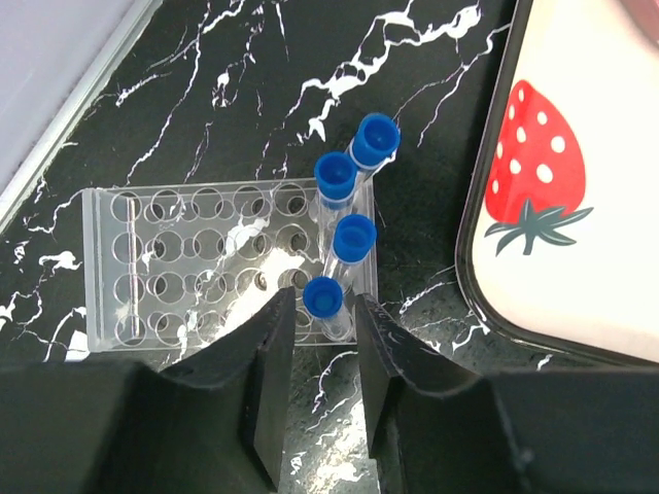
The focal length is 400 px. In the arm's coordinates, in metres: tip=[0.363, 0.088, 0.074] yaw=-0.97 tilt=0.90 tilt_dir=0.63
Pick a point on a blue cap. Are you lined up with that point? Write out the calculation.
Blue cap: pixel (323, 293)
Spot straight below the gripper: (325, 302)
Gap right in the image ≈ 0.000 m
Gap up in the image ≈ 0.005 m
Image right, in the arm's axes = (cos(yaw), sin(yaw)) = (cos(-0.97), sin(-0.97)) = (0.565, -0.825)
Image up, in the arm's axes = (-sin(yaw), cos(yaw)) = (0.825, 0.565)
Move = gap right × image right + gap up × image up = 0.000 × (0.565, -0.825) + 0.005 × (0.825, 0.565) = (0.004, 0.003) m
Target = tip + move = (0.363, 0.088) + (0.004, 0.003) = (0.367, 0.091) m
Length of the move = √(0.004² + 0.003²) = 0.005 m
Lined up (within 0.02 m)? 0.005 < 0.02, so yes
